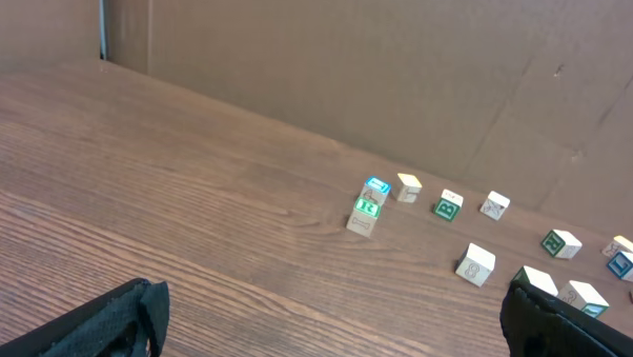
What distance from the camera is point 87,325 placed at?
0.073m

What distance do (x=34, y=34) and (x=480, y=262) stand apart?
0.754 metres

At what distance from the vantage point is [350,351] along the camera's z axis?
27.4 centimetres

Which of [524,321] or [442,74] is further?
[442,74]

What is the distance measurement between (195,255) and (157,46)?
0.534 m

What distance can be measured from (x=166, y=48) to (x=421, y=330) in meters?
0.665

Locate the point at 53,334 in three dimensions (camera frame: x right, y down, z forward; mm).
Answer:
(-52, 31, 67)

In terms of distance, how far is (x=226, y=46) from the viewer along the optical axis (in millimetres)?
636

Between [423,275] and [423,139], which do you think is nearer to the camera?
[423,275]

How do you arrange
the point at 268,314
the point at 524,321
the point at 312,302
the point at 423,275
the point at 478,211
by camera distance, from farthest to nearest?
the point at 478,211, the point at 423,275, the point at 312,302, the point at 268,314, the point at 524,321

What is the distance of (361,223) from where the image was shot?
40.1 cm

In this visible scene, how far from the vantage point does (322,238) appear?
15.12 inches

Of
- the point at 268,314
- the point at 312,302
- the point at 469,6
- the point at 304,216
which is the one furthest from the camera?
the point at 469,6

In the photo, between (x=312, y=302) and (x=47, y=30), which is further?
(x=47, y=30)

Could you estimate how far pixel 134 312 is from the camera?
88 millimetres

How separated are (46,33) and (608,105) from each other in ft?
3.033

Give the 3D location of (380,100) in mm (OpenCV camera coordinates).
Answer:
(111, -136, 596)

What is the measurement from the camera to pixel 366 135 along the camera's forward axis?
2.074 ft

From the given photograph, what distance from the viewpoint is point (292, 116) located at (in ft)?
2.155

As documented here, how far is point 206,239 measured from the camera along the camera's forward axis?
33.5cm

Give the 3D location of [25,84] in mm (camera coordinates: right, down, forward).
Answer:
(-426, -137, 500)

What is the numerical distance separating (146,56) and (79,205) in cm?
47.4

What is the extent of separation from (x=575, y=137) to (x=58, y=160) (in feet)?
2.380
